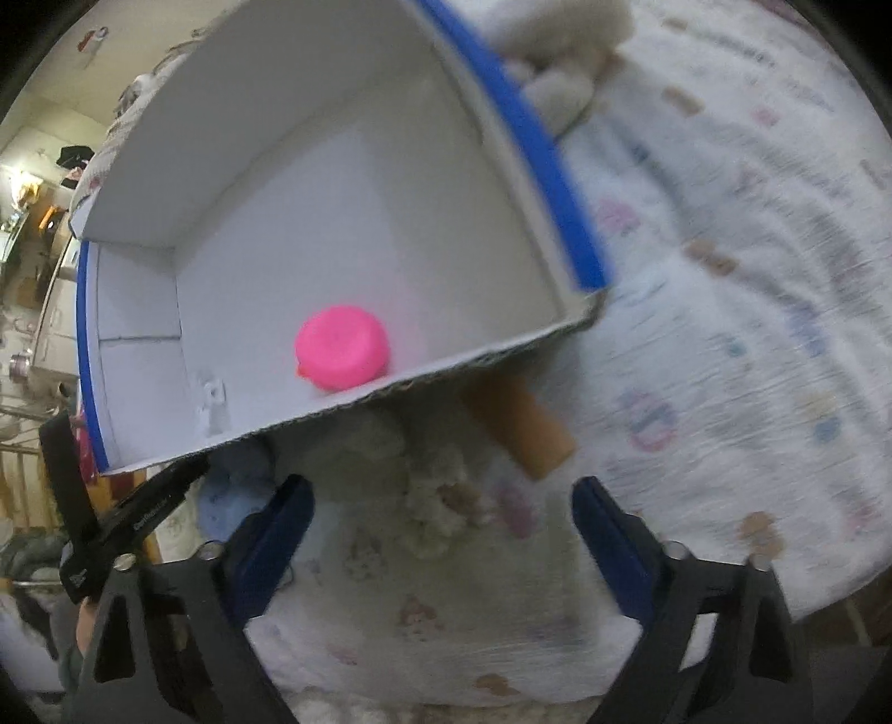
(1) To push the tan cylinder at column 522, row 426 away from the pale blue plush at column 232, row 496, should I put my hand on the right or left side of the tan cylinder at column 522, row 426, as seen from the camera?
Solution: left
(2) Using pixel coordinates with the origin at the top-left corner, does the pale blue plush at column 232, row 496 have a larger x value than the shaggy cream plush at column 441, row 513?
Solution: no
